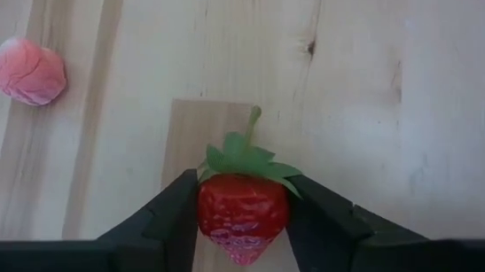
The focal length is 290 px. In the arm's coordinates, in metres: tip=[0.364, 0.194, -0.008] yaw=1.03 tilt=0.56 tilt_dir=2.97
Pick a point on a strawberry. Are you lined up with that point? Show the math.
Strawberry: pixel (243, 217)
Where the gripper would land: (240, 179)
Gap right in the picture ~ 0.004 m
Gap up in the picture ~ -0.010 m
Picture right, in the arm's axes = (cos(yaw), sin(yaw)) = (cos(1.03), sin(1.03)) = (0.515, 0.857)
Picture up, in the arm's axes = (-sin(yaw), cos(yaw)) = (-0.857, 0.515)
Move = gap right * picture right + gap up * picture up = 0.004 * (0.515, 0.857) + (-0.010) * (-0.857, 0.515) = (0.011, -0.002) m
New position = tip + move = (0.364, 0.194) + (0.011, -0.002) = (0.375, 0.192) m
Length of the move = sqrt(0.011**2 + (-0.002)**2) = 0.011 m
Lined up (within 0.02 m)? 0.011 < 0.02, so yes
